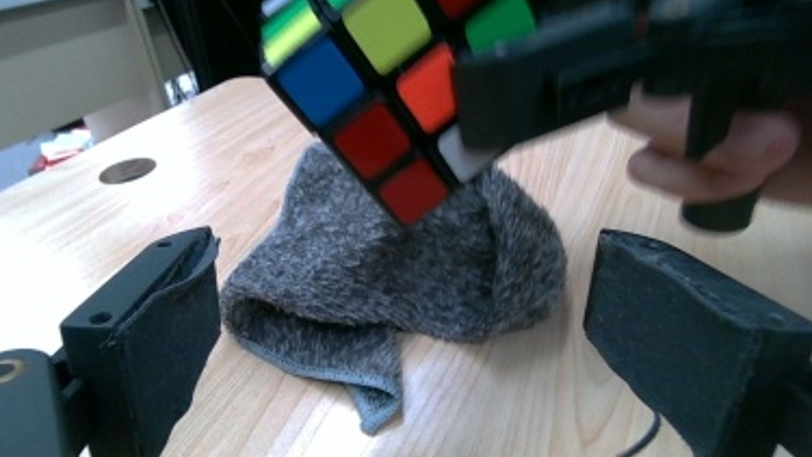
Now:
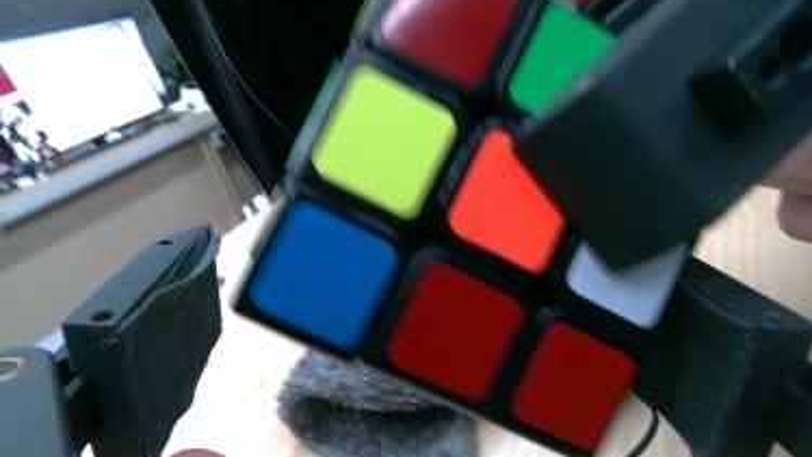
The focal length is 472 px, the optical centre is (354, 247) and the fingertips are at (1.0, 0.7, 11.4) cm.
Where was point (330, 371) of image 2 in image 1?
[277, 278]
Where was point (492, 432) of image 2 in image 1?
[416, 351]
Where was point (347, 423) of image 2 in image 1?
[283, 327]
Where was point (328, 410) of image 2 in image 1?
[266, 313]
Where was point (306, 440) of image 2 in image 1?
[239, 337]
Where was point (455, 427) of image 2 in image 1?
[386, 345]
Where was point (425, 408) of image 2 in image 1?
[362, 324]
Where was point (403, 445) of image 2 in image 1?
[336, 353]
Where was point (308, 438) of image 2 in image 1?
[242, 336]
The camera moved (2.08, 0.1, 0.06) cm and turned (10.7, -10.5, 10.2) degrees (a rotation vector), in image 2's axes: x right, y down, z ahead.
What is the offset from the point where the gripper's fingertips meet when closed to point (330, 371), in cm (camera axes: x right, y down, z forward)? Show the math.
In image 1: (277, 278)
Lens distortion: small
Corrected for the turn = (277, 278) rotated by (-10.7, 10.5, -10.2) degrees = (378, 373)
Disparity in x = 378 - 330 = 48 px
Pixels from centre = 378 - 354 = 24 px
Depth = (focal length * move right - pixels from centre * move ahead) / disparity = (472 * 2.08 - 24 * 0.06) / 48 = (981.76 - 1.44) / 48 = 980.32 / 48 = 20.4 cm
Right of the camera = (x - centre x) * depth / focal length = (330 - 354) * 20.4 / 472 = -1.0 cm
Down from the camera = (y - centre y) * depth / focal length = (371 - 247) * 20.4 / 472 = 5.4 cm
From the fingertips = (right, down, depth) - fingertips = (-1.0, 5.4, 20.4) - (1.0, 0.7, 11.4) = (-2.0, 4.7, 9.0) cm
Is that point where the fingertips would close? no
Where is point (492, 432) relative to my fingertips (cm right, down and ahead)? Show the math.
In image 1: (416, 351)
Lens distortion: small
Corrected for the turn = (416, 351) rotated by (-10.7, 10.5, -10.2) degrees = (542, 433)
Disparity in x = 542 - 492 = 50 px
Pixels from centre = 542 - 354 = 188 px
Depth = (focal length * move right - pixels from centre * move ahead) / disparity = (472 * 2.08 - 188 * 0.06) / 50 = (981.76 - 11.28) / 50 = 970.48 / 50 = 19.4 cm
Right of the camera = (x - centre x) * depth / focal length = (492 - 354) * 19.4 / 472 = 5.7 cm
Down from the camera = (y - centre y) * depth / focal length = (432 - 247) * 19.4 / 472 = 7.6 cm
From the fingertips = (right, down, depth) - fingertips = (5.7, 7.6, 19.4) - (1.0, 0.7, 11.4) = (4.7, 6.9, 8.0) cm
Is that point where the fingertips would close? no
